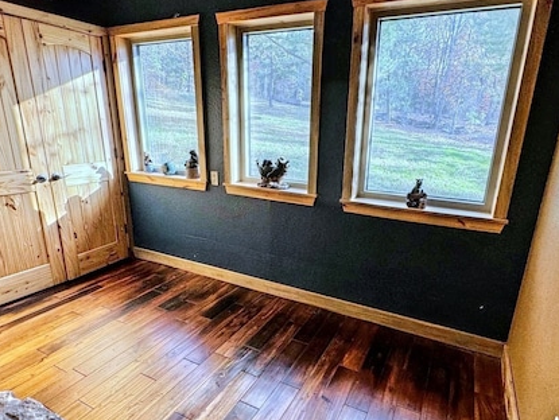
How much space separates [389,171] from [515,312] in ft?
3.89

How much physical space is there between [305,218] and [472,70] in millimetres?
1443

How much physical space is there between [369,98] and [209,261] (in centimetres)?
199

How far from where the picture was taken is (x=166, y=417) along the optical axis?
1.66 metres

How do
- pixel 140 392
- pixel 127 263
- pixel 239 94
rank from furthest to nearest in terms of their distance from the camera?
pixel 127 263 > pixel 239 94 > pixel 140 392

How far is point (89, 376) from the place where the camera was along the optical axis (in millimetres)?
1953

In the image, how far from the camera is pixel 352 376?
194cm

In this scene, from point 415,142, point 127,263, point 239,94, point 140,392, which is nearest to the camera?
point 140,392

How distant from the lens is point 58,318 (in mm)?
2543

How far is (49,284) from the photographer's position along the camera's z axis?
2949mm

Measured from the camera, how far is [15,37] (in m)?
2.58

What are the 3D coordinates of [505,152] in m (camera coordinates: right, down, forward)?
(1.31, -0.33, 1.91)

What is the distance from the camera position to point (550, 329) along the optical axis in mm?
1317

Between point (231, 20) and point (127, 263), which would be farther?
point (127, 263)

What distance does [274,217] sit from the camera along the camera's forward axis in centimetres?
277

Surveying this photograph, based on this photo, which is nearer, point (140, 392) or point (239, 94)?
point (140, 392)

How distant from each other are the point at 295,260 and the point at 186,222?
3.81 feet

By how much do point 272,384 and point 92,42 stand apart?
313 centimetres

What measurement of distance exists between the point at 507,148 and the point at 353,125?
0.92m

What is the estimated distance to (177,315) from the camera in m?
2.57

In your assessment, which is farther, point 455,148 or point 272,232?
point 272,232

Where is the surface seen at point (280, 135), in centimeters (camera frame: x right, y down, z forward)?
(2, -58, 271)

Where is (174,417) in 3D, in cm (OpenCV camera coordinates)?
(-52, 104, 166)
